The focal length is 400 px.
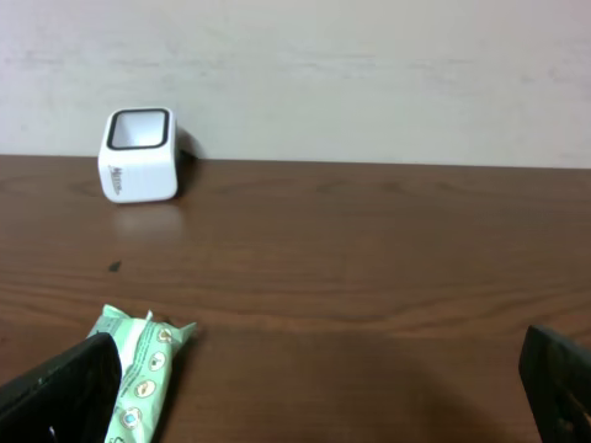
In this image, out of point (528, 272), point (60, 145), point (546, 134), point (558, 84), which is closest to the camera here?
point (528, 272)

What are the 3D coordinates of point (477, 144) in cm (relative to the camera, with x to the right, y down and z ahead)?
(26.2, -11.1, 56.1)

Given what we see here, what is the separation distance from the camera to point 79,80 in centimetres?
55.7

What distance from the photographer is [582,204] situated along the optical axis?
484mm

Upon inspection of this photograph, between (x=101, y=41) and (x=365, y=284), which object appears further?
(x=101, y=41)

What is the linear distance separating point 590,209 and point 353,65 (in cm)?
34.8

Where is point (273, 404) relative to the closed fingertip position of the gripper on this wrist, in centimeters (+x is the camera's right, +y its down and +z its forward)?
(-1.8, 8.5, 16.7)

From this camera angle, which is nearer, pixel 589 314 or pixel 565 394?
pixel 565 394

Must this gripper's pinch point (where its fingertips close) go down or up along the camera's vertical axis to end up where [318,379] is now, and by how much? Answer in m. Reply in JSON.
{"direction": "down", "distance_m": 0.075}

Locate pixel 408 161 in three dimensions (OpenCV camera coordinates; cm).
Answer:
(16.7, -8.8, 58.3)

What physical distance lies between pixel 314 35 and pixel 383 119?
14.6 centimetres

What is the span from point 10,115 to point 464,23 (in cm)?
63.8

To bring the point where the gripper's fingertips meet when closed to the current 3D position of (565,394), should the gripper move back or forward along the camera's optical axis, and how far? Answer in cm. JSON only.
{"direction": "back", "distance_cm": 1.7}

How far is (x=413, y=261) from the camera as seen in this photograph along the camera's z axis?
15.32 inches

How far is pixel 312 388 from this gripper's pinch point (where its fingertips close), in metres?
0.193

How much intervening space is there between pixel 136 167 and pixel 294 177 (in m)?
0.203

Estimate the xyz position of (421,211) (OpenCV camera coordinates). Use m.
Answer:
(0.152, -0.013, 0.475)

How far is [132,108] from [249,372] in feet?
1.440

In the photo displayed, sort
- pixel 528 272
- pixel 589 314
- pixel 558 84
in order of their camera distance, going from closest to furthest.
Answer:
pixel 589 314 < pixel 528 272 < pixel 558 84

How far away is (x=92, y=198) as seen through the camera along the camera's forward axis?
1.657 feet

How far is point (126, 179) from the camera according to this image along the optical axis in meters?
0.470

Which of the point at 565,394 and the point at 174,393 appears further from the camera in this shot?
the point at 174,393

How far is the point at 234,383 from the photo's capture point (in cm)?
27.7

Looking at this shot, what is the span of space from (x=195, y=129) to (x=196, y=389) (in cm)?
40.2

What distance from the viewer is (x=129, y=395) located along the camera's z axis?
243 mm

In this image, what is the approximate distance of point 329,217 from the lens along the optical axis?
0.462 m

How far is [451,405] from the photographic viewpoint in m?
0.258
